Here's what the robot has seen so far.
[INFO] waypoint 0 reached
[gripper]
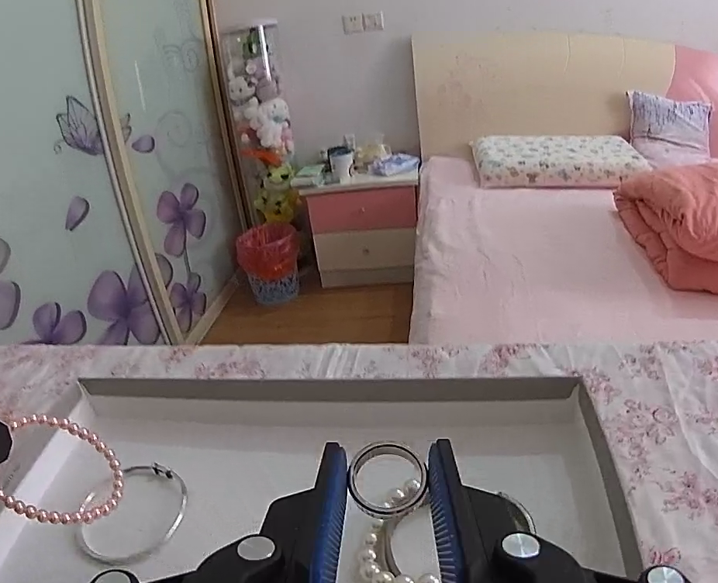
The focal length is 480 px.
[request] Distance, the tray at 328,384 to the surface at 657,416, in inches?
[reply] I get 7.7 inches.
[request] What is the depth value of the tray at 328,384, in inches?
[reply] About 10.3 inches from the camera.
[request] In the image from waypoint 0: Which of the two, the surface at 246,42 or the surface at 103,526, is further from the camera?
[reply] The surface at 246,42, by depth.
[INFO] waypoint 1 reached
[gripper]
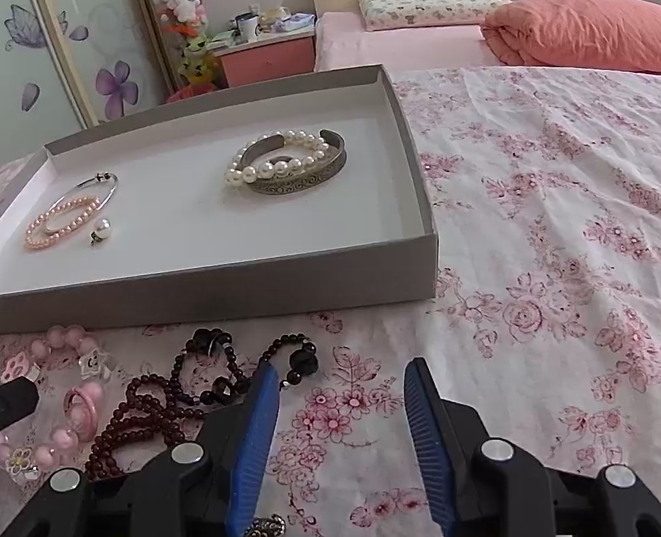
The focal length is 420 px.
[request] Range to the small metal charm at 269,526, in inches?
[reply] Approximately 4.5 inches.
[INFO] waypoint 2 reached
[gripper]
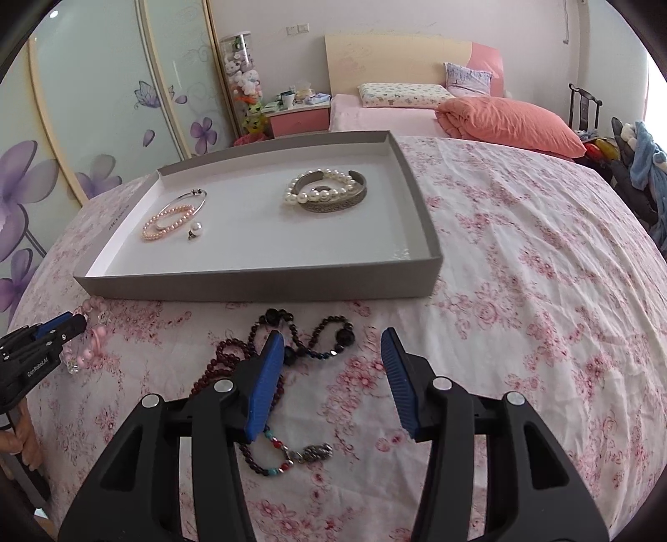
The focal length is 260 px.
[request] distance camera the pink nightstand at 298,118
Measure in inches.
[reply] About 64.0 inches from the camera.
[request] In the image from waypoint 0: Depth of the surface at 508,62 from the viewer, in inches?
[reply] Estimated at 70.2 inches.
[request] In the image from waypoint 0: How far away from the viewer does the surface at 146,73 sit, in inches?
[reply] Estimated at 58.4 inches.
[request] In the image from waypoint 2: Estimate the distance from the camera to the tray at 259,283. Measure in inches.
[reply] About 5.6 inches.
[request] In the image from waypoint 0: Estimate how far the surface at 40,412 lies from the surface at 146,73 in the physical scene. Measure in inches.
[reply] Roughly 61.0 inches in a straight line.
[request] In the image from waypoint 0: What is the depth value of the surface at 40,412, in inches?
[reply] Maybe 12.6 inches.
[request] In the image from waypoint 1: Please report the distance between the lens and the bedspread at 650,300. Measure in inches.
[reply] Maybe 5.8 inches.
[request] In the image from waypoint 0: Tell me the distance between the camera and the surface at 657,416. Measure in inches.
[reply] 9.3 inches, roughly.
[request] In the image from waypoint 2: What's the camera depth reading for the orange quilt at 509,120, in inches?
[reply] Its depth is about 29.5 inches.
